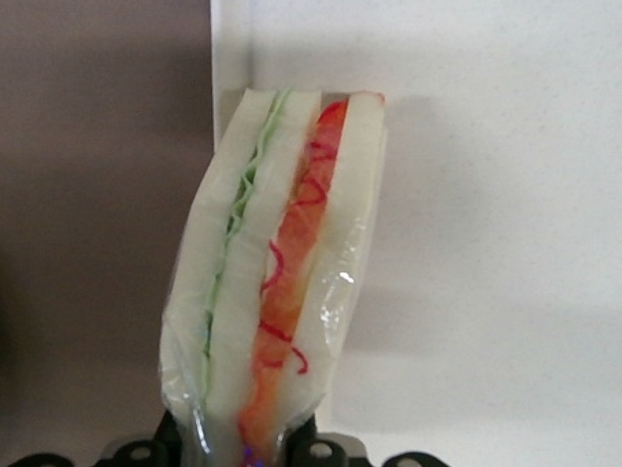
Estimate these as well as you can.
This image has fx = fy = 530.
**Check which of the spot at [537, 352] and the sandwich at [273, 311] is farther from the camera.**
Probably the spot at [537, 352].

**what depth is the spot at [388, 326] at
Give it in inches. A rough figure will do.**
Depth: 9 inches.

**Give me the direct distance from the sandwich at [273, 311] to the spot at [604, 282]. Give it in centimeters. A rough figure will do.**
I'd say 13 centimeters.

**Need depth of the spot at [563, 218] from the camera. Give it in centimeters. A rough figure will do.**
Roughly 19 centimeters.

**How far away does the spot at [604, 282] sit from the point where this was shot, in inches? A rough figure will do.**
The camera is 8 inches from the spot at [604, 282].

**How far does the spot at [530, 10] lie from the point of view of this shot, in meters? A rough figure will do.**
Somewhere near 0.17 meters.

